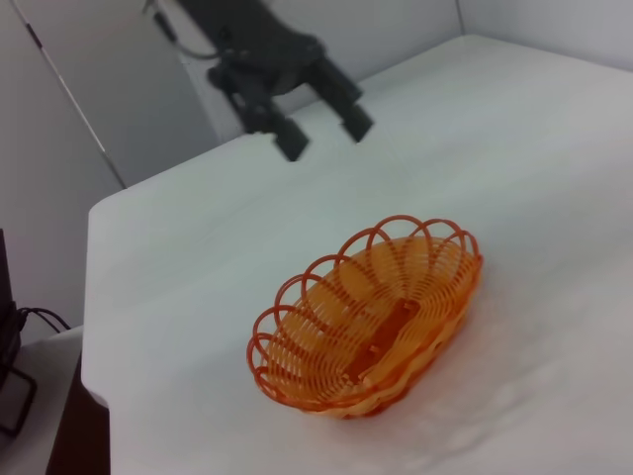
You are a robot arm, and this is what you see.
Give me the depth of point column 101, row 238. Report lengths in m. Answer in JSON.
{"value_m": 0.726}
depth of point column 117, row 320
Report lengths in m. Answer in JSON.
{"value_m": 0.558}
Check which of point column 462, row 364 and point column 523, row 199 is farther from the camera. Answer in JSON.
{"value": "point column 523, row 199"}
